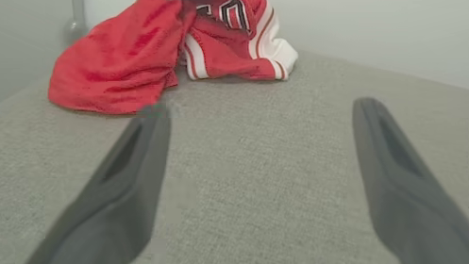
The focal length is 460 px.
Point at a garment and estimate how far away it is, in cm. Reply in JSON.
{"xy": [200, 23], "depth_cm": 45.4}
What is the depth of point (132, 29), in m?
0.411
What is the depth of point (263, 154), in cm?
34.6
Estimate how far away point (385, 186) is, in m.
0.080
